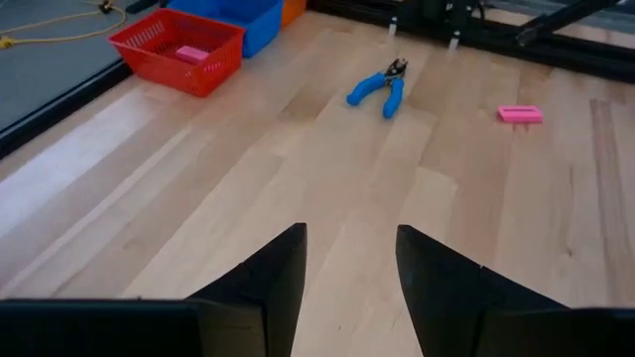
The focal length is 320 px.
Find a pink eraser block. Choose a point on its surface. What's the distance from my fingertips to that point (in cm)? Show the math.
Where the fingertips would meet: pixel (350, 238), depth ≈ 11.0 cm
Pink eraser block: pixel (514, 113), depth ≈ 41.9 cm
Forward = object depth - fingertip depth = 41.9 - 11.0 = 30.9 cm
Right of the fingertips ≈ 24.5 cm
Down from the fingertips ≈ -10.9 cm
Total distance = √(forward² + right² + down²) = √(30.9² + 24.5² + (-10.9)²) = 40.9 cm
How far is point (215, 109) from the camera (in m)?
0.426
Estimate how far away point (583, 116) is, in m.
0.433
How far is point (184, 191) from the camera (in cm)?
33.8
